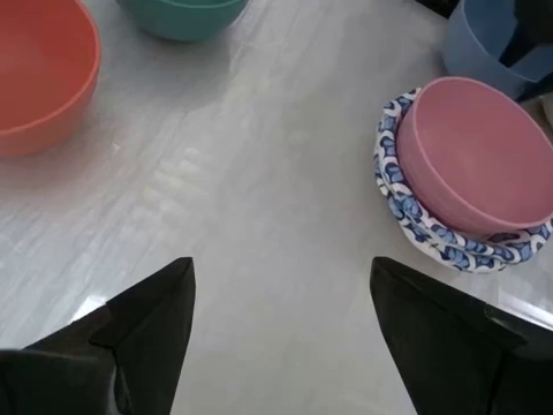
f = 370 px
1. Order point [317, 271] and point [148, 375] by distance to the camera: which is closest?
Point [148, 375]
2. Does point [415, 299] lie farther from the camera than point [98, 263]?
No
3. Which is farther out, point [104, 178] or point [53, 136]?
Point [104, 178]
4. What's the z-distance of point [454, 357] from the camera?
About 7.2cm
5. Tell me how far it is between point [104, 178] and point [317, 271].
About 20.0cm
